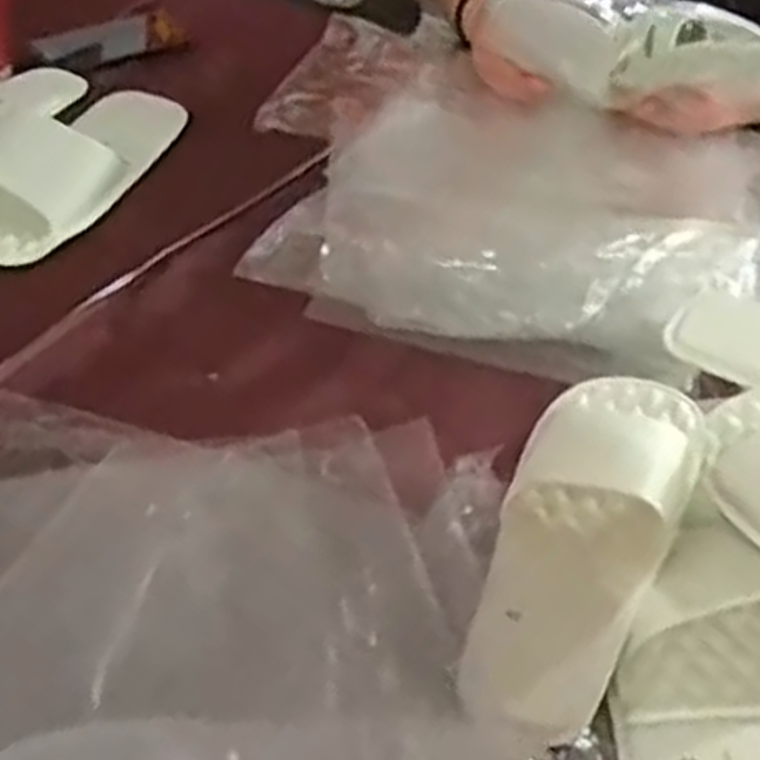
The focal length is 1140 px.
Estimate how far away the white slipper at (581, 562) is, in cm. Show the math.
Opposite edges: (644, 379), (501, 739)
Physical size across the line of sight ≈ 22.7 cm
Size in pixels = √((644 - 501)² + (739 - 379)²) = 387 px
Distance from the camera = focal length · physical size / size in pixels = 1140 · 22.7 / 387 = 66.9 cm
